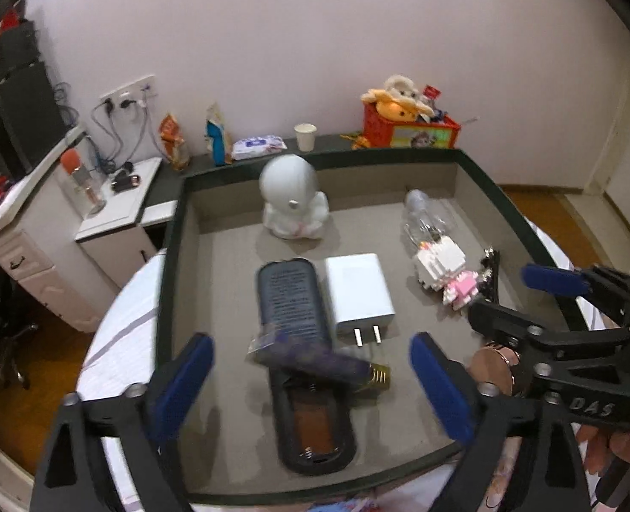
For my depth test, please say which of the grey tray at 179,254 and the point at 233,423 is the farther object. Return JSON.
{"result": "grey tray at 179,254"}
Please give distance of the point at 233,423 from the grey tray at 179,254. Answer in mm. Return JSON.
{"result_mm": 123}
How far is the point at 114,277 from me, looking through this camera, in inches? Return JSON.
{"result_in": 32.9}
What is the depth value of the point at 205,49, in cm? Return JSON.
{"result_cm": 62.4}
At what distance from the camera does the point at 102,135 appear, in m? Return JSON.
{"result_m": 0.714}
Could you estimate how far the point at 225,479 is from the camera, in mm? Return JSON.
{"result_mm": 111}
